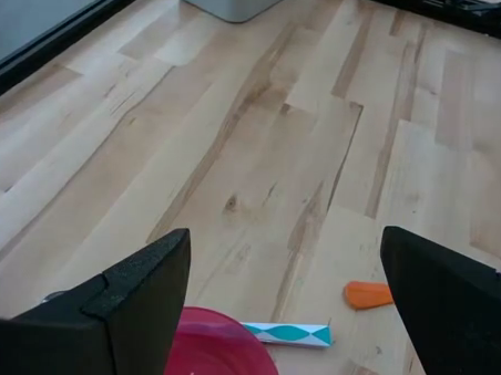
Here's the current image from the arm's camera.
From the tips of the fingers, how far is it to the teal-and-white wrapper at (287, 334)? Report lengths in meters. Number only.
0.170
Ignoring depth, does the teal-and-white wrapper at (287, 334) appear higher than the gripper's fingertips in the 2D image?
no
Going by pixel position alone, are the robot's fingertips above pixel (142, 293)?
yes
